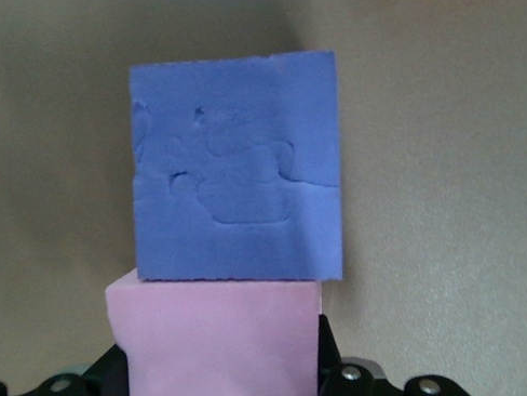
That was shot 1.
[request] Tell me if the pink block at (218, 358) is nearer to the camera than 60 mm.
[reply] Nope.
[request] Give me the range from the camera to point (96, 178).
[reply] About 182 mm.
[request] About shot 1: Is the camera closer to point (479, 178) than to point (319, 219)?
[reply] Nope.
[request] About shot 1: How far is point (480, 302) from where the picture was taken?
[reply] About 165 mm.
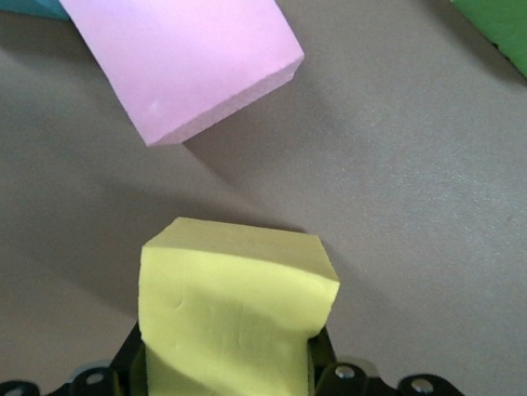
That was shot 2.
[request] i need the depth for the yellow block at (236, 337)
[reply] About 133 mm.
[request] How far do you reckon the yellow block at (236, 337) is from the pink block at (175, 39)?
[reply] About 96 mm.
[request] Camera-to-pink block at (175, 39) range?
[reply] About 130 mm.
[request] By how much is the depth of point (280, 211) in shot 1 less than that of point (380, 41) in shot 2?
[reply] 77 mm.
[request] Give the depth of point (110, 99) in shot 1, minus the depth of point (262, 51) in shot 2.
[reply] 48 mm.
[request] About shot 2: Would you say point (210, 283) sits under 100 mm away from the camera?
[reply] Nope.
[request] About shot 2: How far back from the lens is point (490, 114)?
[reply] About 192 mm.
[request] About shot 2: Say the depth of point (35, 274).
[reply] About 203 mm.
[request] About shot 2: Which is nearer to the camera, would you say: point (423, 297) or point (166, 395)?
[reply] Point (166, 395).
